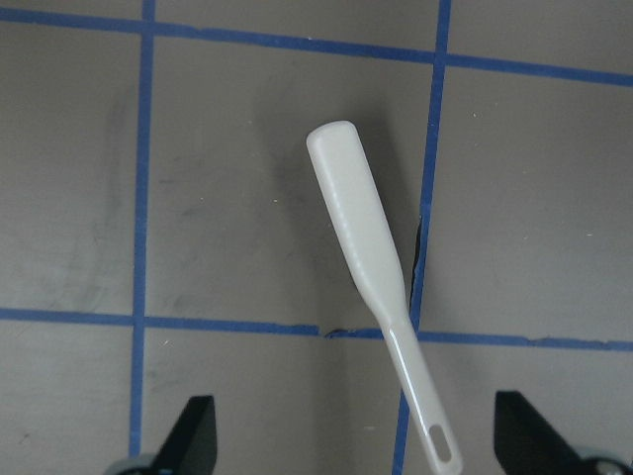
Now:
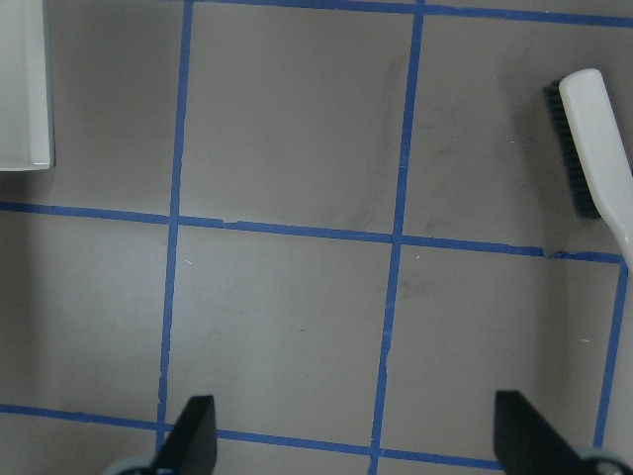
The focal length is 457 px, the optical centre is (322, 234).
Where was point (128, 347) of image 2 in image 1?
out of view
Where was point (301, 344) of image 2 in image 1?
[26, 452]
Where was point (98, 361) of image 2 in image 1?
out of view
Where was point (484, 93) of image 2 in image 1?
[237, 140]
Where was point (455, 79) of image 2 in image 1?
[200, 121]
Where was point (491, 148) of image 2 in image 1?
[249, 209]
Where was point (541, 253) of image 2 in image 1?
[315, 332]
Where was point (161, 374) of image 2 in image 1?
out of view
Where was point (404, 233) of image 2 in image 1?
[147, 313]
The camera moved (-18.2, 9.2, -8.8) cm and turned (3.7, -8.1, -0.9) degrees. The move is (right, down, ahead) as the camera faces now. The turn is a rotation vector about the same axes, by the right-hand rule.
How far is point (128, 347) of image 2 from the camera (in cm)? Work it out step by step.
In image 1: out of view, so can't triangulate
Depth by eye ≈ 51.9 cm
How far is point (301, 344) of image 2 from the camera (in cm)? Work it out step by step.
In image 1: (26, 452)
Lens distortion: small
Corrected for the turn = (26, 452) rotated by (-3.7, 8.1, 0.9) degrees = (100, 467)
Shift in x = 100 - 301 = -201 px
Pixels from centre = 100 - 322 = -222 px
Depth = (focal length × move right - pixels from centre × move ahead) / shift = (457 × (-18.2) - (-222) × (-8.8)) / (-201) = (-8317.4 - 1953.6) / (-201) = -10271 / (-201) = 51.1 cm
